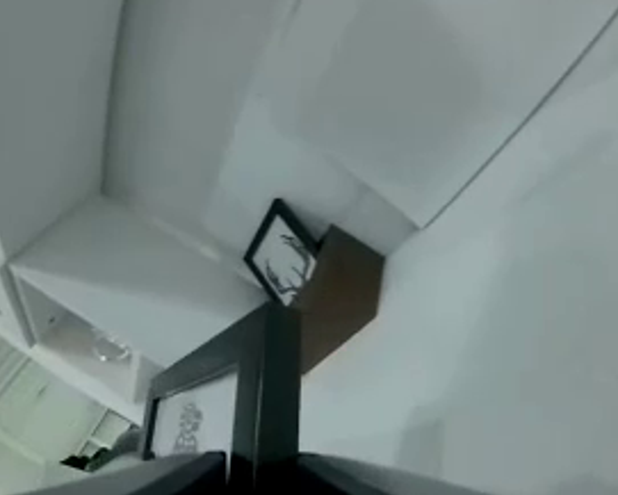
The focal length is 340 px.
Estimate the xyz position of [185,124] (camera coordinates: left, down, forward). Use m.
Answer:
(0.185, -0.193, 0.501)

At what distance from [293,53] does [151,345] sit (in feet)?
1.45

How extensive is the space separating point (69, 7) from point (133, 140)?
24.9 cm

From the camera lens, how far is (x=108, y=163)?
0.58m

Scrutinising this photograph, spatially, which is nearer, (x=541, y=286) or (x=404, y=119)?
(x=541, y=286)

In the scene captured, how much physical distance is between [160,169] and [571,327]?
23.29 inches

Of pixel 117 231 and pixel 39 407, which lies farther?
pixel 39 407

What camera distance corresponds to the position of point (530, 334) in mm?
196

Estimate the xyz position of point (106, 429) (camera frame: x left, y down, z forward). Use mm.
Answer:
(2442, 2183, 3371)

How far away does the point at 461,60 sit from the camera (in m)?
0.34

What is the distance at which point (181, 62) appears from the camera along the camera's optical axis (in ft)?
1.45

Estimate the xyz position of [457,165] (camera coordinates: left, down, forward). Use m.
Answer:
(-0.171, -0.097, 0.389)

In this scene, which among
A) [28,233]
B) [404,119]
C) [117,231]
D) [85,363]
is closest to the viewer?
[404,119]

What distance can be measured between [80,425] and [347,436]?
4.28 m

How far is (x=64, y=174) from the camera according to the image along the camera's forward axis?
474 mm

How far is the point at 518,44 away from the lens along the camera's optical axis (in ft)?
0.99

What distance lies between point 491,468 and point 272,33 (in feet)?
1.55

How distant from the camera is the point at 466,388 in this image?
8.63 inches

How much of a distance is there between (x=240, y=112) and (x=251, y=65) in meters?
0.07

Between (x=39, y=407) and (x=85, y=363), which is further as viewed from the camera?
(x=39, y=407)

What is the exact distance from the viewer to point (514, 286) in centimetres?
23.6

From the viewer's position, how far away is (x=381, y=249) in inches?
20.22

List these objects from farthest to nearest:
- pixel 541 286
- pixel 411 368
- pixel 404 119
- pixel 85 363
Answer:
pixel 85 363
pixel 404 119
pixel 411 368
pixel 541 286
